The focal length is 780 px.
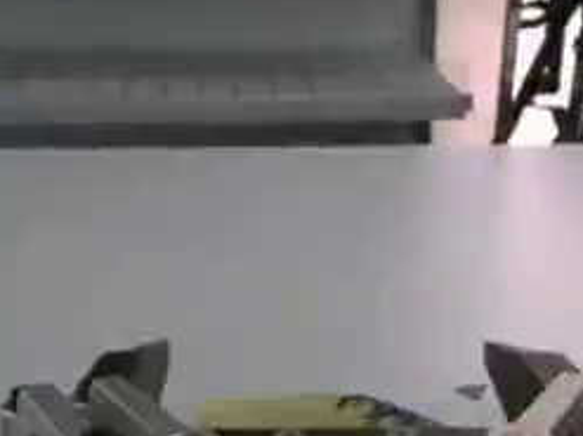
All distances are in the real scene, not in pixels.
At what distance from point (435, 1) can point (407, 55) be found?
0.12 m

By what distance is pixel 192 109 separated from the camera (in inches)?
46.01

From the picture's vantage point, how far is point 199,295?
1.539ft

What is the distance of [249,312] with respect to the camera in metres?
0.45

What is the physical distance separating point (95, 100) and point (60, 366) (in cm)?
82.4

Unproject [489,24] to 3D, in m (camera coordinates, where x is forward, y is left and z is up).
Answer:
(1.535, -0.394, 0.387)

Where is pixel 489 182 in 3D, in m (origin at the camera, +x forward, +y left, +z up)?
(0.657, -0.166, 0.031)

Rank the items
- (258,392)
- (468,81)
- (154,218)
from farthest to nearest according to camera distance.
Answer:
(468,81)
(154,218)
(258,392)

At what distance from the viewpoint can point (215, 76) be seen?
1295 mm

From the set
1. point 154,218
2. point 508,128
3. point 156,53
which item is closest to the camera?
point 154,218

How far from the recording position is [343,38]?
1.49m

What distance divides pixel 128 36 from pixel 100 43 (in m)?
0.06

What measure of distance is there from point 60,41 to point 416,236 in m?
1.10

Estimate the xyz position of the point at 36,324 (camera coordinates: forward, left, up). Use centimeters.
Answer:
(43.8, 14.3, -5.9)

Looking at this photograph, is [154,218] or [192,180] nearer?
[154,218]

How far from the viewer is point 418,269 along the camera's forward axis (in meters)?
0.51

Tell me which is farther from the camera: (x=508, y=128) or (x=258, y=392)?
(x=508, y=128)

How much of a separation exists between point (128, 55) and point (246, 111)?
0.36m

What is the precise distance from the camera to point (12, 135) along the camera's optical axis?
1465mm

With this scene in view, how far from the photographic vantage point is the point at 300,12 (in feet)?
4.81

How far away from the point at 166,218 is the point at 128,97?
0.64m

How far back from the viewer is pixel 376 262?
516 millimetres

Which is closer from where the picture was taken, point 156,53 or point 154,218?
point 154,218
